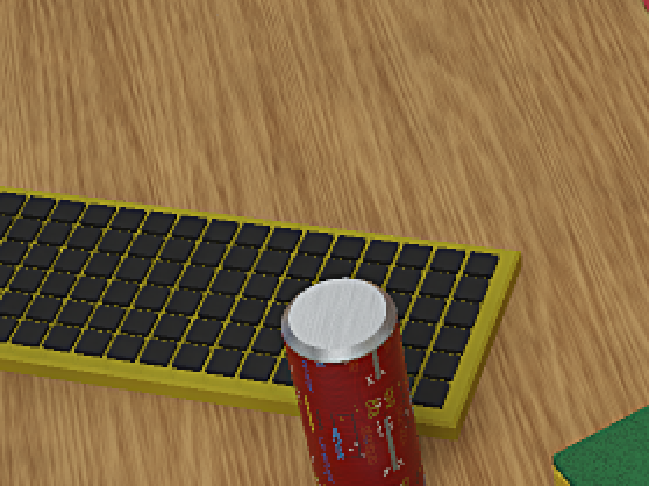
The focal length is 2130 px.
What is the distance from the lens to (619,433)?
3.331 ft

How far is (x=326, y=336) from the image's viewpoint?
0.958 meters

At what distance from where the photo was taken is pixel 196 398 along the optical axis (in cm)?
112.2

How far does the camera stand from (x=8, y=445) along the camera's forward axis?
112.2 centimetres

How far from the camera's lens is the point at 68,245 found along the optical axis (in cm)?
120.5

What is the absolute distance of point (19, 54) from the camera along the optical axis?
137.0 cm
